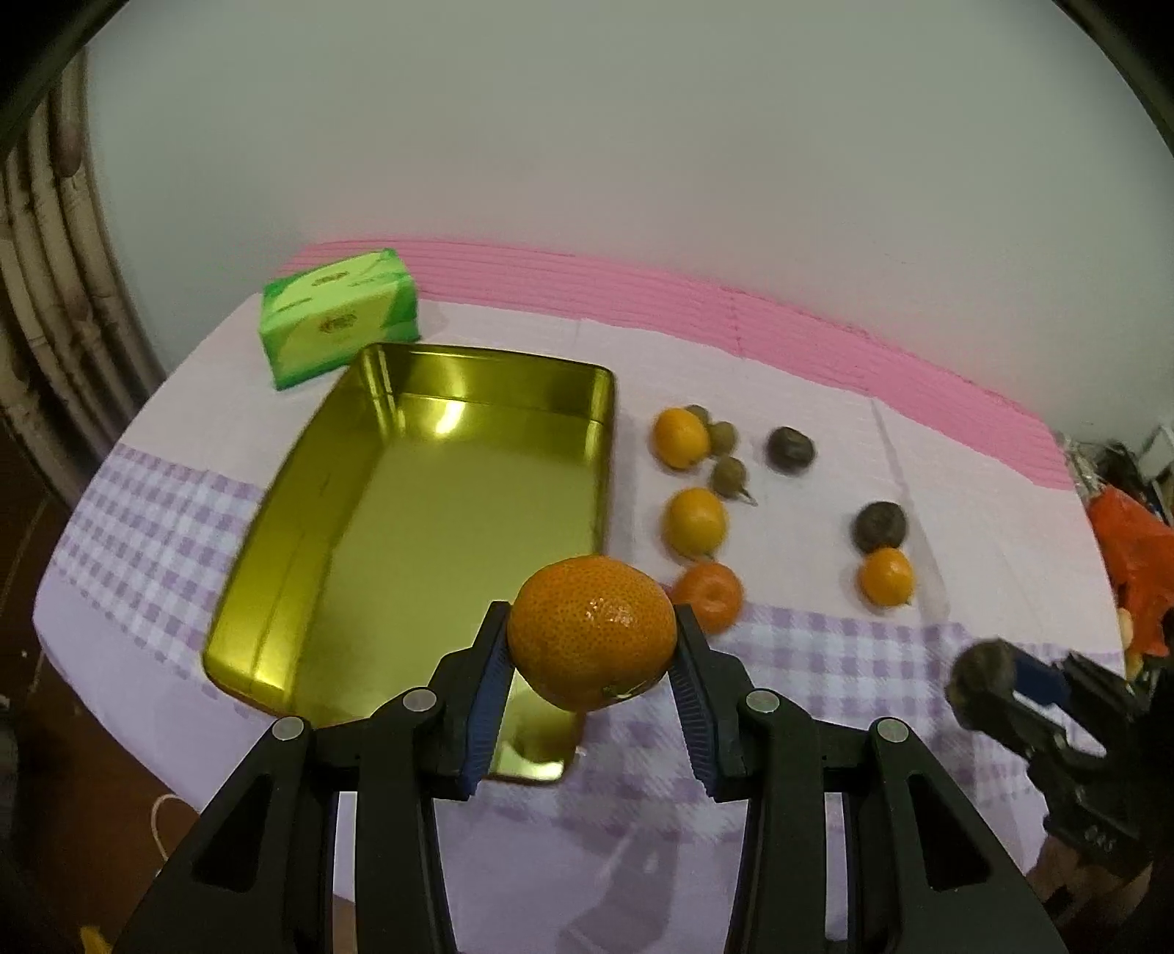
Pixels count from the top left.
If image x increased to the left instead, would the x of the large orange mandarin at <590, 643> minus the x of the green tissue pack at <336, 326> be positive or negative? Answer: negative
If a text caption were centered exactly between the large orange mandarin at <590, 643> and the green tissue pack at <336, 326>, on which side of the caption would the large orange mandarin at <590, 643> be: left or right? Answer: right
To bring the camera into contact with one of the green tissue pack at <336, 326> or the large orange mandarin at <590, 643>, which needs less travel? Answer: the large orange mandarin
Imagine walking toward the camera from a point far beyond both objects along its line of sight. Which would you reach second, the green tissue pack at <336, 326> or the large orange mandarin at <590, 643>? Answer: the large orange mandarin
